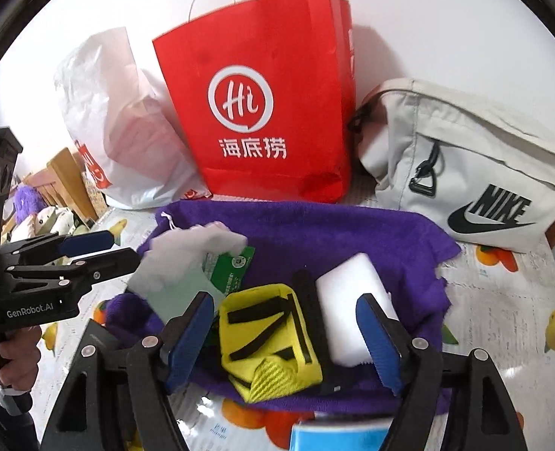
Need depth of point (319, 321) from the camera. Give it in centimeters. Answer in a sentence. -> Point (319, 321) lies at roughly 18.6 cm from the camera.
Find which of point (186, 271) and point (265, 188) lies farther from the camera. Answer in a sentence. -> In terms of distance to the camera, between point (186, 271) and point (265, 188) the larger belongs to point (265, 188).
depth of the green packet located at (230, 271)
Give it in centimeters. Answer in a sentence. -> Measured from the camera, the green packet located at (230, 271) is 25.4 cm away.
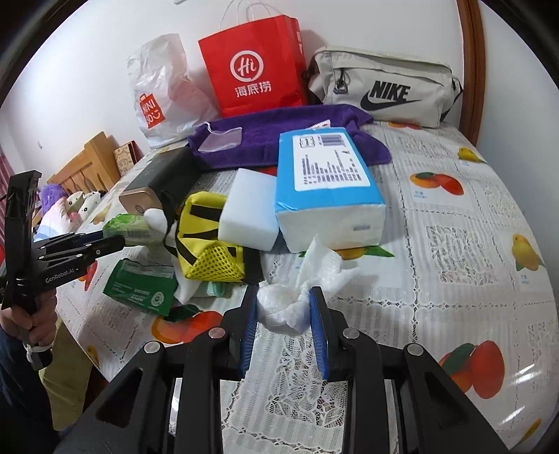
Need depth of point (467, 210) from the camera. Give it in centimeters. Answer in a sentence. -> Point (467, 210) lies at roughly 19.7 cm from the camera.
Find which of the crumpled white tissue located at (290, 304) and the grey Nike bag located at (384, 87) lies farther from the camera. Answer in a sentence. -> In terms of distance to the camera, between the crumpled white tissue located at (290, 304) and the grey Nike bag located at (384, 87) the larger belongs to the grey Nike bag.
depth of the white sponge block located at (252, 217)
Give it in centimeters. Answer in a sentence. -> Measured from the camera, the white sponge block located at (252, 217) is 17.8 cm away.
